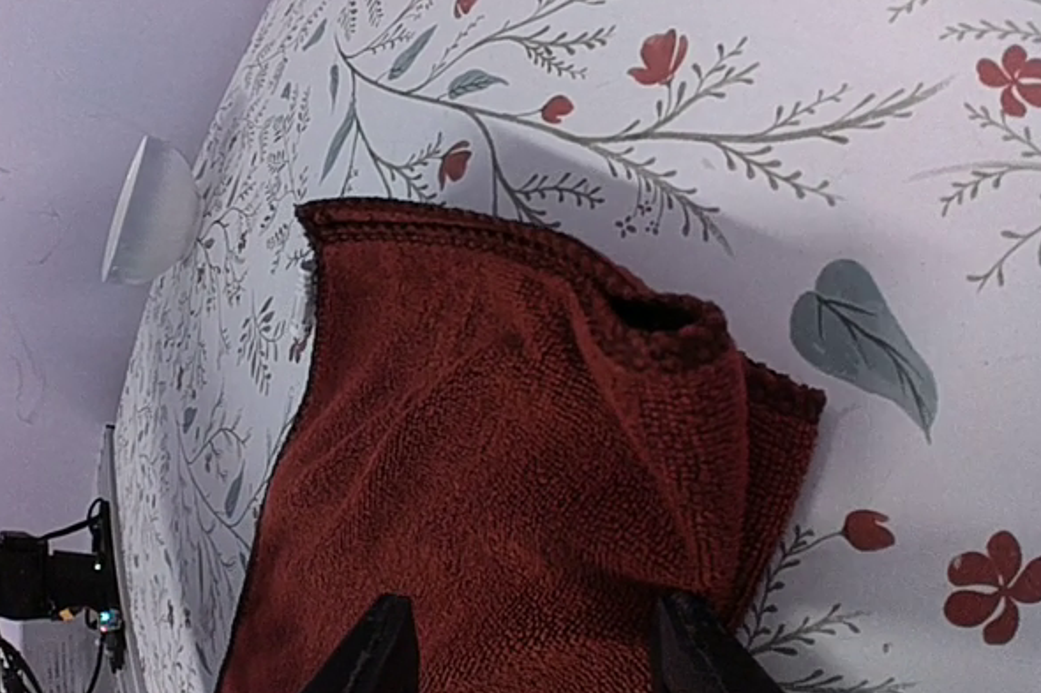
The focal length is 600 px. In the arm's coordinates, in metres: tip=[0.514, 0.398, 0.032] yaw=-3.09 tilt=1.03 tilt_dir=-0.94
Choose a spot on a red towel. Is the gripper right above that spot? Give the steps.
Red towel: at (537, 441)
Going straight down, the gripper lands at: (599, 604)
Offset right in the picture ≈ -0.014 m
Offset up in the picture ≈ 0.035 m
Picture right, in the arm's axes = (cos(yaw), sin(yaw)) = (cos(-3.09), sin(-3.09)) = (-0.999, -0.052)
Picture up, in the arm's axes = (-sin(yaw), cos(yaw)) = (0.052, -0.999)
Move = offset right × picture right + offset up × picture up = -0.014 × (-0.999, -0.052) + 0.035 × (0.052, -0.999) = (0.016, -0.034) m
Goal = tip + move = (0.514, 0.398) + (0.016, -0.034) = (0.530, 0.364) m
Distance to move = √(0.016² + (-0.034)²) = 0.038 m
Lined up (within 0.02 m)? 0.038 ≥ 0.02, so no
